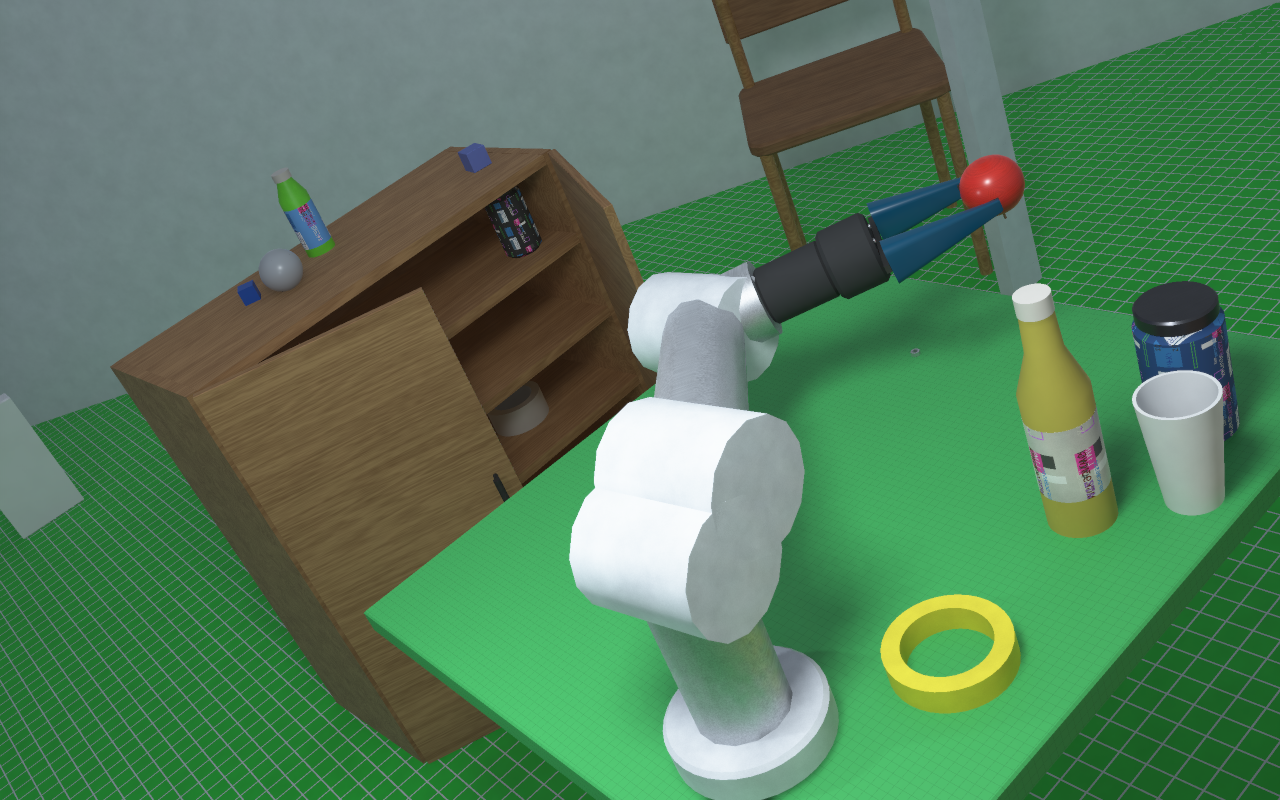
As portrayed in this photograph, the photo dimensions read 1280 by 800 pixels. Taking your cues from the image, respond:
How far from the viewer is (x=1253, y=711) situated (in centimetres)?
163.3

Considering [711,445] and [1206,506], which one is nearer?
[711,445]

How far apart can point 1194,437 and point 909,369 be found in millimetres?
419

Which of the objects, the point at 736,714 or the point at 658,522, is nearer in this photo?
the point at 658,522

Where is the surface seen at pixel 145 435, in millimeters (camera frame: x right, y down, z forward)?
(-1475, 106, 3746)

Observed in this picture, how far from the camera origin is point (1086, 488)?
105.4 cm

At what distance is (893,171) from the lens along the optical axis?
3406 mm

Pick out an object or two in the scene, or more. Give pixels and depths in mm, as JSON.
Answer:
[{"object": "bottle", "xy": [1061, 423], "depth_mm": 1021}]

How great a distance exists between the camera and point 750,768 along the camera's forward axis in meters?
0.955

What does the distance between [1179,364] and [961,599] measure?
0.277 meters

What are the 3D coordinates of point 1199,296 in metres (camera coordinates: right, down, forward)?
(0.477, -0.088, 1.071)

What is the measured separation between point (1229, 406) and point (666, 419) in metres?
0.526

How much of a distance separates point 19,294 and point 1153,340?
12.172 feet

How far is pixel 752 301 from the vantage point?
4.077 feet

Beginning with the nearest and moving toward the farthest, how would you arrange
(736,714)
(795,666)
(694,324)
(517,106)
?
(736,714), (795,666), (694,324), (517,106)

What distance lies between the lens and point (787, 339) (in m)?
1.545

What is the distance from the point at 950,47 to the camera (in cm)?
237.8

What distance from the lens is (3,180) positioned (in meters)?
3.717
